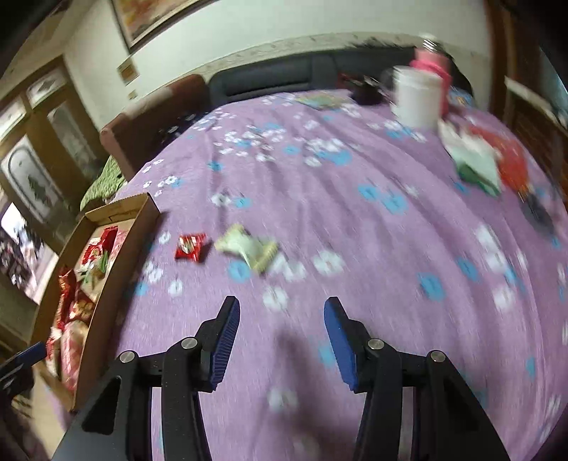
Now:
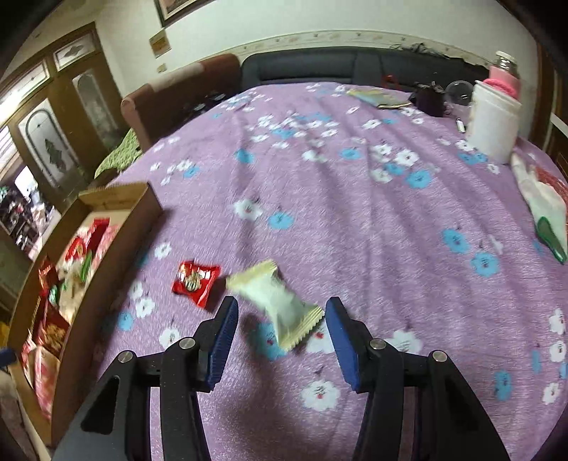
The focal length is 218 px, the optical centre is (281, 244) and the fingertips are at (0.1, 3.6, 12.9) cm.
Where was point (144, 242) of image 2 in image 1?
[149, 236]
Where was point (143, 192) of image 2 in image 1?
[145, 200]
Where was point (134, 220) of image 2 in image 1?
[140, 222]
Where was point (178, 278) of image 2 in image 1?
[178, 246]
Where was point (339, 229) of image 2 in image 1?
[281, 201]
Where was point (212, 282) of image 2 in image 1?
[201, 243]
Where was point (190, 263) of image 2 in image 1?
[185, 236]
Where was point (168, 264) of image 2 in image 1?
[169, 244]
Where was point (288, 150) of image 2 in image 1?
[247, 156]
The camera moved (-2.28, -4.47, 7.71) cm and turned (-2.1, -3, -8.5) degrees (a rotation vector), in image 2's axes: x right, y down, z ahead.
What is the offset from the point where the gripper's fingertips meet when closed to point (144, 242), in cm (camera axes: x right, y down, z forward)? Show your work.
Match in image 1: (149, 236)
Lens distortion: too large to triangulate
Depth ≈ 19.3 cm
Right of the camera ≈ -14.1 cm
Down from the camera ≈ -0.2 cm
From the fingertips = (right, down, depth) - fingertips = (-14.1, -0.2, 19.3) - (0.1, 3.6, 12.9) = (-14.2, -3.8, 6.4) cm
Would closing now pinch that exact spot? no
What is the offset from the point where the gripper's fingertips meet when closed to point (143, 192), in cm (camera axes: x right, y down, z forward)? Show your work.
Match in image 1: (145, 200)
Lens distortion: too large to triangulate
Depth ≈ 18.4 cm
Right of the camera ≈ -13.8 cm
Down from the camera ≈ -5.3 cm
From the fingertips = (right, down, depth) - fingertips = (-13.8, -5.3, 18.4) - (0.1, 3.6, 12.9) = (-13.9, -8.9, 5.5) cm
Would closing now pinch that exact spot? no
